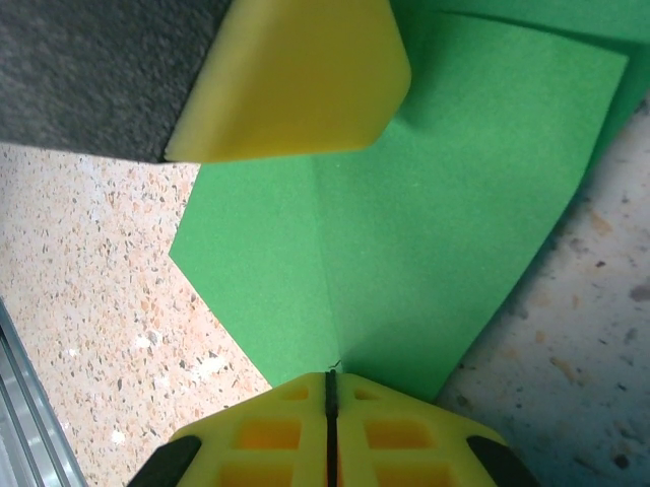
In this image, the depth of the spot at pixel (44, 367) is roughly 217 mm.
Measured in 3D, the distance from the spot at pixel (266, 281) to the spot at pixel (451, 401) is 55 mm.
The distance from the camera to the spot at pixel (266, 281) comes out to 109 mm.
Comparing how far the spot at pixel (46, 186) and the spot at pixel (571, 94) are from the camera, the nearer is the spot at pixel (571, 94).
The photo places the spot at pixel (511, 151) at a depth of 68 mm.
